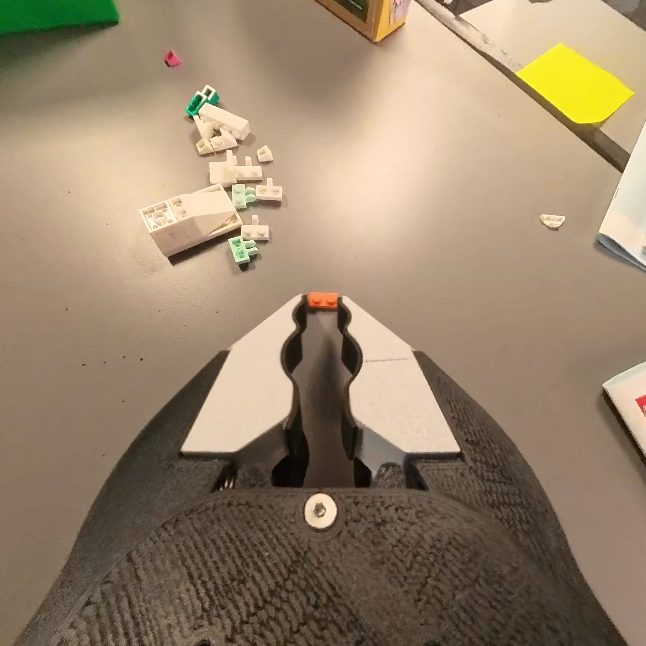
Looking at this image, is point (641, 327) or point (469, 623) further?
point (641, 327)

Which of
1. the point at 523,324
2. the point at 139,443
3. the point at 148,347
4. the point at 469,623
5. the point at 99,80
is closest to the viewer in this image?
the point at 469,623

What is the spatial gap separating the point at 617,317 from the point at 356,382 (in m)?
0.194

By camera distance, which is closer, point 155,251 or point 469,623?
point 469,623

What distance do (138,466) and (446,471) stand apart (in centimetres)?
6.9

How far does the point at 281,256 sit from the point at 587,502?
20.6 cm

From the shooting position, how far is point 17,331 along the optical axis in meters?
0.138

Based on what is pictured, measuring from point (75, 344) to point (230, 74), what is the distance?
215 mm

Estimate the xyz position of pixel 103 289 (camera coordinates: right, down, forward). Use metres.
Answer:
(-0.120, -0.018, 0.148)

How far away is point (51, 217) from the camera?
0.518ft

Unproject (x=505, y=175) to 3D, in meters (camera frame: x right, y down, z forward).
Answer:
(0.132, -0.106, 0.195)

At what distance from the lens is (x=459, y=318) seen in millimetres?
160

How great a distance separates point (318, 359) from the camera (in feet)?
0.482

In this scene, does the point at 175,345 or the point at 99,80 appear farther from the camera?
the point at 99,80

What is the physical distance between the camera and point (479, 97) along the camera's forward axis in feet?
0.711

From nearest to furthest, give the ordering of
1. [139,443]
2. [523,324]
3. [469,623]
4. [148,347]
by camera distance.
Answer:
1. [469,623]
2. [139,443]
3. [148,347]
4. [523,324]

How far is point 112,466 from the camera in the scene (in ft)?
0.409

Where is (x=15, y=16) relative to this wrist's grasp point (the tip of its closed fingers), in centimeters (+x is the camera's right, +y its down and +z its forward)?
(-21.2, -19.8, 3.4)

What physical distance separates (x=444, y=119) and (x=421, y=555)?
264 mm

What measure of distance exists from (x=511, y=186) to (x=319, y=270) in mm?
154

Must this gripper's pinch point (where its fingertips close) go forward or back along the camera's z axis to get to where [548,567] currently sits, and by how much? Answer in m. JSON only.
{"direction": "back", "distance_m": 0.107}

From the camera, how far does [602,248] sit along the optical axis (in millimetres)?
183

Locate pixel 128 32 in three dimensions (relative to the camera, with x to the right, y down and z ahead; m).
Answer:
(-0.149, -0.221, 0.206)

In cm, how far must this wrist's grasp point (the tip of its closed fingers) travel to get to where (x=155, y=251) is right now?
10.0

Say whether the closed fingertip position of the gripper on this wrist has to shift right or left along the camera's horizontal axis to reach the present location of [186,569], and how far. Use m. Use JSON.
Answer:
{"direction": "left", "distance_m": 0.022}

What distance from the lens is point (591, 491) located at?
13.8 centimetres

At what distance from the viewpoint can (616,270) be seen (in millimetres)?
178
